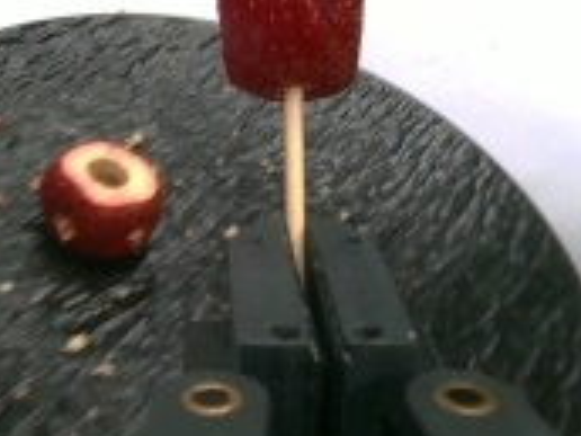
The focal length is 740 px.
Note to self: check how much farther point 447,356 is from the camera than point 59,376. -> It's 3.8 cm deeper.
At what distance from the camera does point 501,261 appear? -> I'd estimate 22.3 cm.
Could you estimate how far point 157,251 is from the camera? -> 19.7 cm.
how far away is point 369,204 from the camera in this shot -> 23.5 cm, roughly.
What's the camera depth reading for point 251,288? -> The camera is 8.2 cm from point 251,288.
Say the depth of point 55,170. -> Around 17.9 cm.
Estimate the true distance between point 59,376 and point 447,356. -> The distance is about 10.1 cm.
